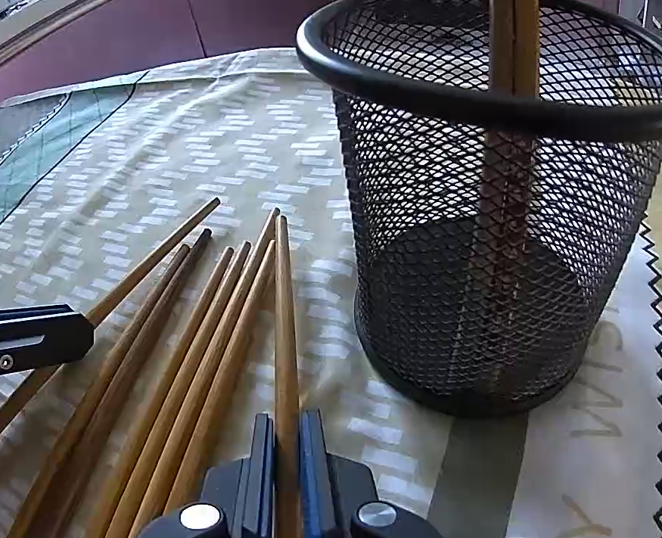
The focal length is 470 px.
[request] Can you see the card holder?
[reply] No.
[request] Is the camera closer to the spot at pixel (125, 456) than to the spot at pixel (149, 23)?
[reply] Yes.
[request] Tell me whether the spot at pixel (389, 356) is closer to the camera than the spot at pixel (450, 316).
[reply] No.
[request] Give the depth of the holder @ (499, 214) relative to the camera. If it isn't there, say not visible.
[reply] Estimated at 3.0 inches.
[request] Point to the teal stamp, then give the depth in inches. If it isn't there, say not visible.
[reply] not visible
